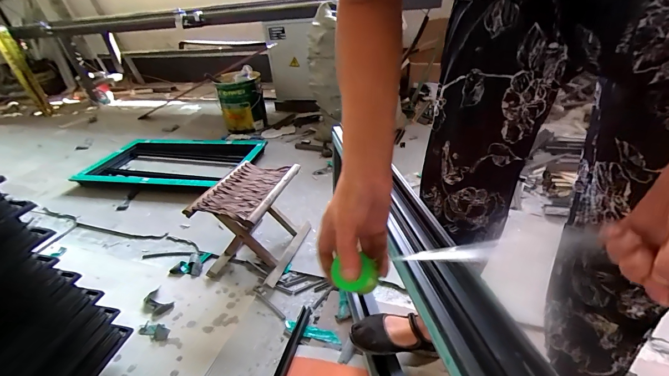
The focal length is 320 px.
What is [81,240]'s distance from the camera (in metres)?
1.30

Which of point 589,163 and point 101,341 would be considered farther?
point 101,341

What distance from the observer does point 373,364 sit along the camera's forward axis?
700mm

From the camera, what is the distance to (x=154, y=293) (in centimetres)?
101.1

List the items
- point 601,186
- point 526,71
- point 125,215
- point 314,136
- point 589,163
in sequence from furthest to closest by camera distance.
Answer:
1. point 314,136
2. point 125,215
3. point 589,163
4. point 601,186
5. point 526,71

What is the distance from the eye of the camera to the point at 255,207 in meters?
0.93

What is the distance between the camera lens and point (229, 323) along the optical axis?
912mm

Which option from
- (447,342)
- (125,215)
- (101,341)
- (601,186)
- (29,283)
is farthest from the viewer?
(125,215)

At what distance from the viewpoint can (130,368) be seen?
815 mm

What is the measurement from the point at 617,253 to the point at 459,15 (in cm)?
35.0

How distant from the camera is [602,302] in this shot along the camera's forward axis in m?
0.51

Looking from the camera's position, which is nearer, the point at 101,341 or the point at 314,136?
the point at 101,341

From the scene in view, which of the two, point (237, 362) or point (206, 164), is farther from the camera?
point (206, 164)

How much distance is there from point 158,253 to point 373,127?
1.15 metres

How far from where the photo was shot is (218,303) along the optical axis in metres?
0.98

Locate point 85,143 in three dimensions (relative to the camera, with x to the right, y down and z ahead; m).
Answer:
(-1.631, -0.288, 2.088)

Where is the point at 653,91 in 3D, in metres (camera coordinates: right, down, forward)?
(0.367, -0.111, 0.367)

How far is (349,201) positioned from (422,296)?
0.15m

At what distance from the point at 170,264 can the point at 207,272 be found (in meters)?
0.17

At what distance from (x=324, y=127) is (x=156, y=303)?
1301mm

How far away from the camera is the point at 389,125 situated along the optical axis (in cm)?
36.7

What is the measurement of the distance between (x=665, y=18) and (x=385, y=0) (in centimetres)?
30.2

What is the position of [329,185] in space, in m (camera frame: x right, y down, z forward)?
(-0.023, -0.012, 1.536)
